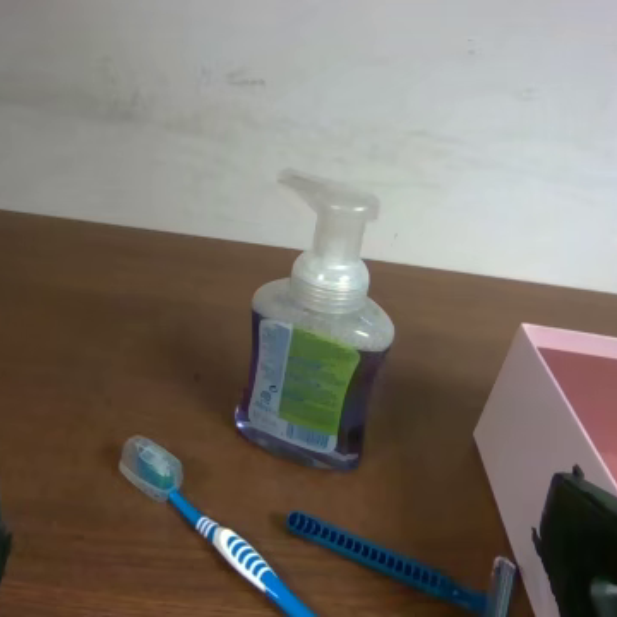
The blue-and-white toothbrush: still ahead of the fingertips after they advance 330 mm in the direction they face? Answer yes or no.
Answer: No
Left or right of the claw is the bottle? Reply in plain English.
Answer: From the hand's current position, the bottle is to the right.
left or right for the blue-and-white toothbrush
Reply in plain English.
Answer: To center on the blue-and-white toothbrush, the arm must translate left.
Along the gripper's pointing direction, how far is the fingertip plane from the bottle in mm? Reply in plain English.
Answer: Ignoring sideways offset, the bottle is ahead of the fingertips along the gripper's axis by 186 mm.
